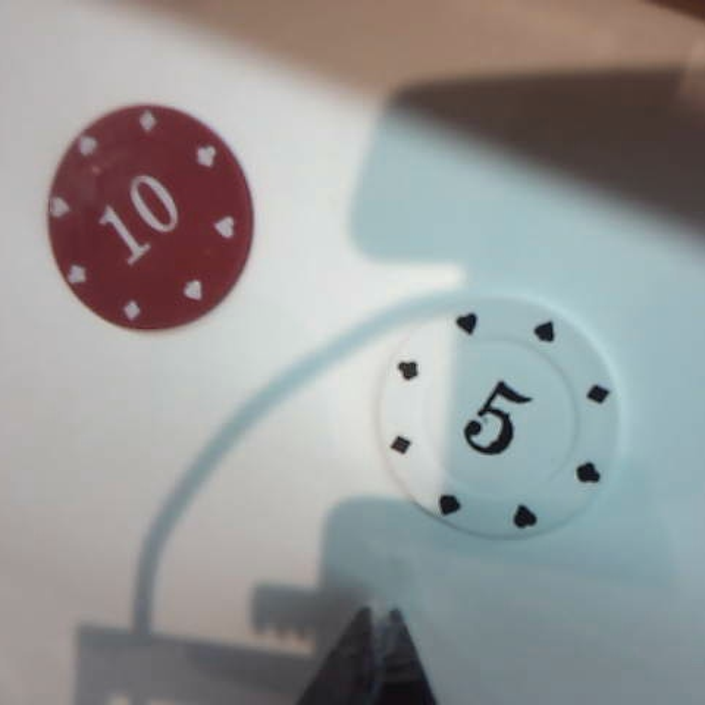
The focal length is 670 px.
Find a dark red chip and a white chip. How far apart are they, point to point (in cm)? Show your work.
Dark red chip: pixel (150, 212), depth ~ 11.5 cm
White chip: pixel (500, 425), depth ~ 10.7 cm
Offset across the image ~ 6.9 cm
Depth offset = 11.5 - 10.7 = 0.8 cm
Straight-line distance = sqrt(offset across the image**2 + depth offset**2) = sqrt(6.9**2 + 0.8**2) = 6.9 cm
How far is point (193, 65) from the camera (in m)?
0.113
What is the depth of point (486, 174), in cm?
10.5
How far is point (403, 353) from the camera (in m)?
0.110
